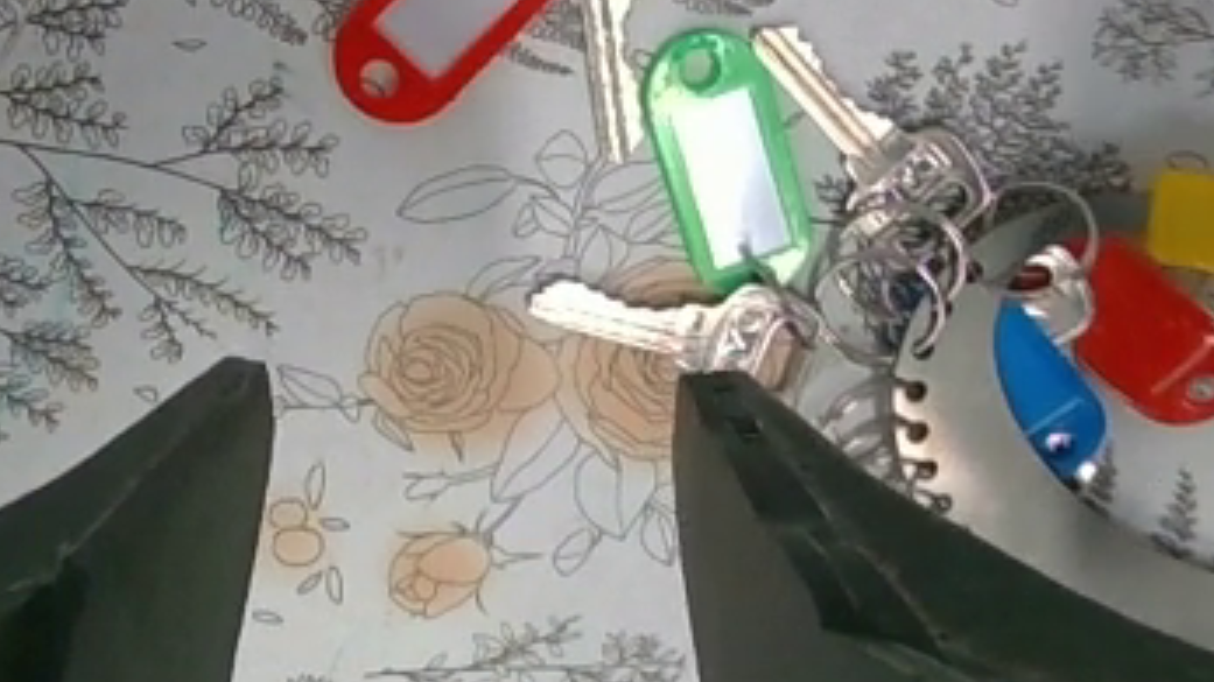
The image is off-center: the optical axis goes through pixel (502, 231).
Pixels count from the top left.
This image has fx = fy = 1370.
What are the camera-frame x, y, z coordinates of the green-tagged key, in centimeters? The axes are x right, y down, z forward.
(3.6, -2.2, 23.3)

